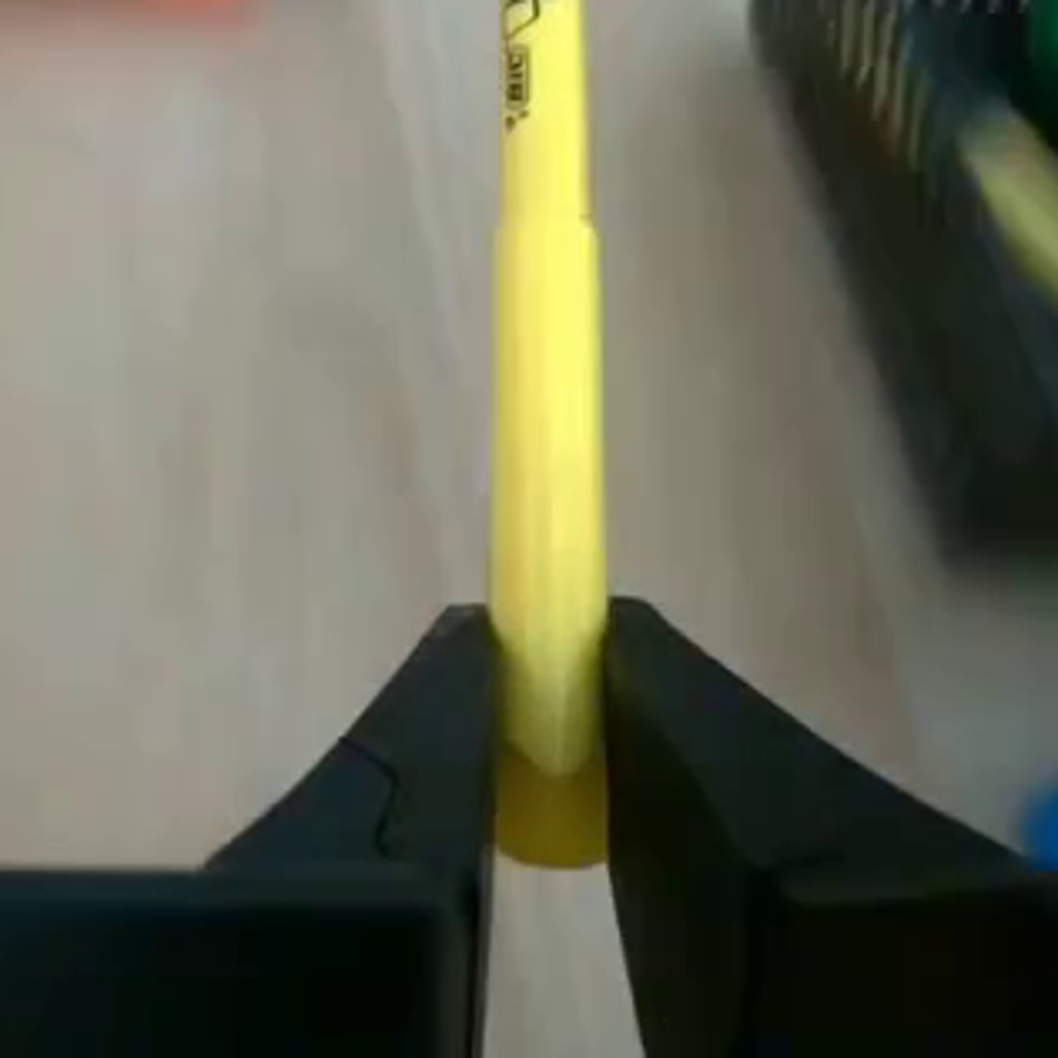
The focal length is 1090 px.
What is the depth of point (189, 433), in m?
0.168
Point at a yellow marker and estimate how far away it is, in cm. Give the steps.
Location: (547, 373)
Opposite edges: (497, 358), (597, 358)
Span in the image = 597 - 497 = 100 px
True span: about 1.0 cm
Depth = focal length * true span / span in the image = 1090 * 1.0 / 100 = 10.9 cm
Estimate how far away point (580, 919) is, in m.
0.143
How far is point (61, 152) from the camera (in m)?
0.188
